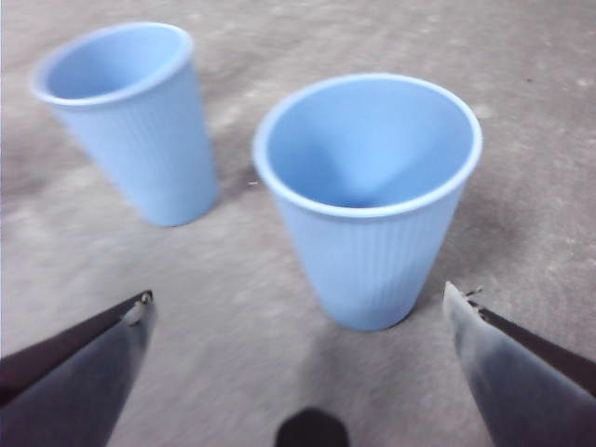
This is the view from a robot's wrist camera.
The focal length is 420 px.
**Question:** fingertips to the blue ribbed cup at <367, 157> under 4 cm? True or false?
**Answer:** False.

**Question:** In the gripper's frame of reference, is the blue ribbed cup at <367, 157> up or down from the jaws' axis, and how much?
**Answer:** Up: 2.7 cm.

